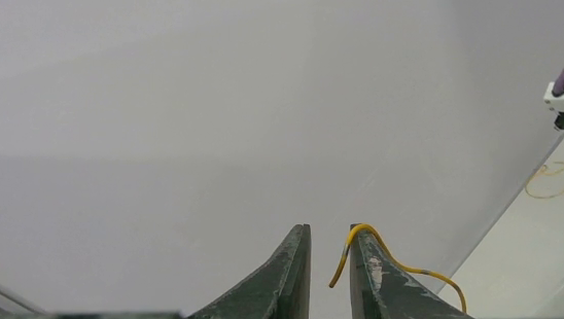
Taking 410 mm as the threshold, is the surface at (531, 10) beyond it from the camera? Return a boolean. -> True
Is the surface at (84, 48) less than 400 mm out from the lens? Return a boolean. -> False
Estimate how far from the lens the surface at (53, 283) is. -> About 719 mm from the camera.
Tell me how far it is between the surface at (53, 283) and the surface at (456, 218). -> I get 681 mm.
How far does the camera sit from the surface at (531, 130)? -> Approximately 785 mm.
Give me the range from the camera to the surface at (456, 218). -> Somewhere near 792 mm.
